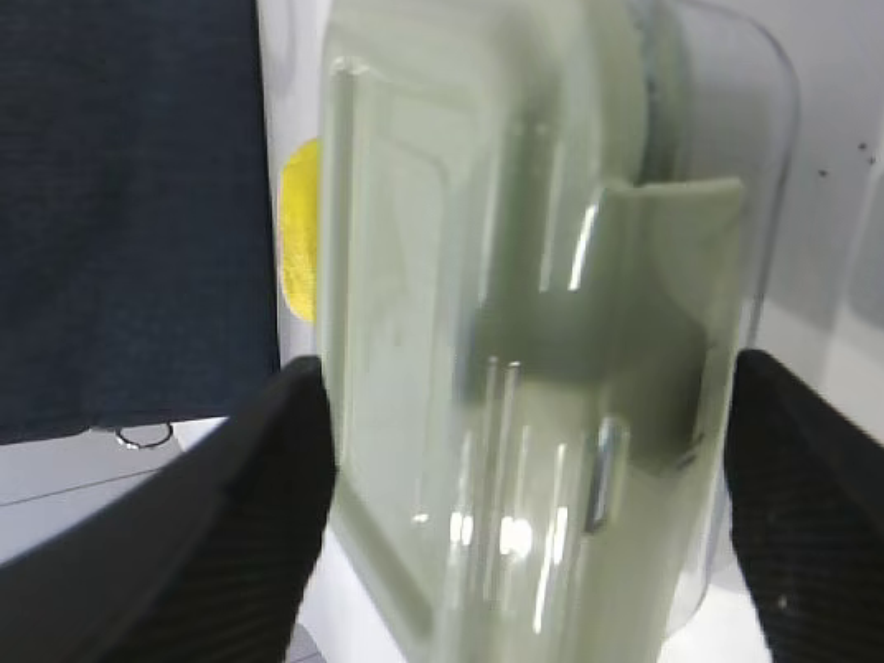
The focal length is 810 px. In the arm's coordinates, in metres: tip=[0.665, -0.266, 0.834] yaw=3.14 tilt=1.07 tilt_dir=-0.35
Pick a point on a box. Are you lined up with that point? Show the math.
Box: at (497, 300)
Going straight down, the gripper lands at: (523, 407)
Offset right in the picture: about 0.017 m, after correcting for the viewing angle (in raw pixels, the point is left of the landing spot)
Offset up in the picture: about 0.021 m
Picture right, in the arm's axes = (cos(yaw), sin(yaw)) = (cos(3.14), sin(3.14)) = (-1.000, 0.002)
Picture up, in the arm's axes = (-sin(yaw), cos(yaw)) = (-0.002, -1.000)
Move = offset right * picture right + offset up * picture up = 0.017 * (-1.000, 0.002) + 0.021 * (-0.002, -1.000) = (-0.017, -0.021) m
Target = tip + move = (0.665, -0.266) + (-0.017, -0.021) = (0.648, -0.287) m
Length of the move = sqrt((-0.017)^2 + (-0.021)^2) = 0.027 m
Lined up (within 0.02 m)? 0.027 >= 0.02, so no
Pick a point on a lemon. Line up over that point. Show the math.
Lemon: at (299, 248)
Going straight down, the gripper lands at: (523, 407)
Offset right in the picture: about -0.145 m
Offset up in the picture: about 0.007 m
Picture right, in the arm's axes = (cos(yaw), sin(yaw)) = (cos(3.14), sin(3.14)) = (-1.000, 0.002)
Picture up, in the arm's axes = (-sin(yaw), cos(yaw)) = (-0.002, -1.000)
Move = offset right * picture right + offset up * picture up = -0.145 * (-1.000, 0.002) + 0.007 * (-0.002, -1.000) = (0.145, -0.007) m
Target = tip + move = (0.665, -0.266) + (0.145, -0.007) = (0.810, -0.273) m
Length of the move = sqrt(0.145^2 + (-0.007)^2) = 0.145 m
Lined up to begin with (within 0.02 m)? 0.145 >= 0.02, so no
